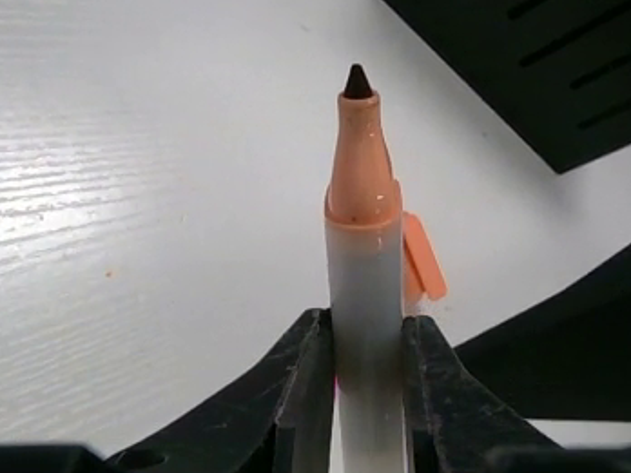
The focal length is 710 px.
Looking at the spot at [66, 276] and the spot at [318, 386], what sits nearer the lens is the spot at [318, 386].
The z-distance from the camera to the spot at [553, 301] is 16.0 centimetres.
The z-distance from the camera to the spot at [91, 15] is 26.9 centimetres.
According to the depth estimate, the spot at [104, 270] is 23.9 centimetres from the camera.
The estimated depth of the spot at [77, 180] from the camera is 24.4 centimetres.
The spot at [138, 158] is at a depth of 26.2 centimetres.
